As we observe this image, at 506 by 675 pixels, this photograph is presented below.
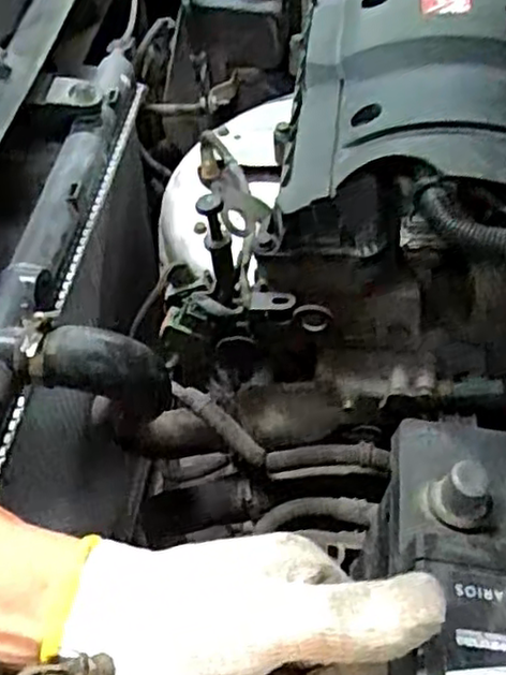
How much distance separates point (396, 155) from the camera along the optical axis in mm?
475

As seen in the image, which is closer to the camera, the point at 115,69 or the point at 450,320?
the point at 450,320

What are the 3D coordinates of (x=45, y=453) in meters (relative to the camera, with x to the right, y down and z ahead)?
(-0.165, 0.093, 0.589)

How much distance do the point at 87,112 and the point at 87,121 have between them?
0.011 metres

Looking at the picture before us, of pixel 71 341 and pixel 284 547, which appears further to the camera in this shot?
pixel 71 341

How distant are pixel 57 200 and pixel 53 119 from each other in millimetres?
107

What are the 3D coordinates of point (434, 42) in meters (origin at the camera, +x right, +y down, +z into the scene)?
(0.128, -0.206, 0.543)

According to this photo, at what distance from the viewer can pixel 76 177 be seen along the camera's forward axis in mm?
620

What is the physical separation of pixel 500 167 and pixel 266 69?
1.313 feet

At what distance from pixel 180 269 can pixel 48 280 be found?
9.7cm

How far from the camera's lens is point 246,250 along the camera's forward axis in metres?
0.572

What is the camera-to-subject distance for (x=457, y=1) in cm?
56.3

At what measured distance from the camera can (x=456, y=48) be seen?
0.532 meters

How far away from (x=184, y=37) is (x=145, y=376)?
0.412 metres

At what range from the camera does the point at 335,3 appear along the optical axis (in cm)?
63.0

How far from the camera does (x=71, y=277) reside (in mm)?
590

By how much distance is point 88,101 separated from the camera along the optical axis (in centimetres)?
64.4

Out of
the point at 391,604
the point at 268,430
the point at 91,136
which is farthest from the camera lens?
the point at 91,136

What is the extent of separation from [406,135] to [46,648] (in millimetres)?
367

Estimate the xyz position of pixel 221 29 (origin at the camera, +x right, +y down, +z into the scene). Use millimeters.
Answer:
(-30, -292, 741)

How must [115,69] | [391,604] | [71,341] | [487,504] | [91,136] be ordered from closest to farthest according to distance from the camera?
1. [391,604]
2. [487,504]
3. [71,341]
4. [91,136]
5. [115,69]

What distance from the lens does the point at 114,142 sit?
26.88 inches

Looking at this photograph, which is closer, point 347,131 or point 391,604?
point 391,604
